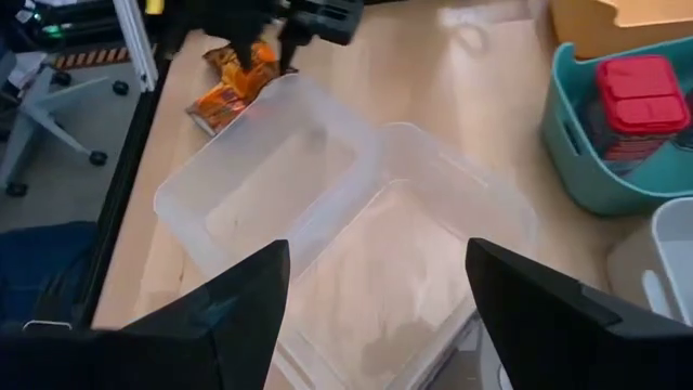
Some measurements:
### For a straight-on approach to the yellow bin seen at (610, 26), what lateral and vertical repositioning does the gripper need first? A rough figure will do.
23 cm to the right, 9 cm up.

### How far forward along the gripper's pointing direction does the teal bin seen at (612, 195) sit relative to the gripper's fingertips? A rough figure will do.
14 cm.

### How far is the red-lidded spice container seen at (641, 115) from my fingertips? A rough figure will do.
25 cm.

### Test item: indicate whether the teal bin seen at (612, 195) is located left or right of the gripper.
Right.

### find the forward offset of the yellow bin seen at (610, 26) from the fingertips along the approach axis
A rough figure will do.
26 cm.

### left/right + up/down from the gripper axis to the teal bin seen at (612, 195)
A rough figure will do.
19 cm to the right, 3 cm down.

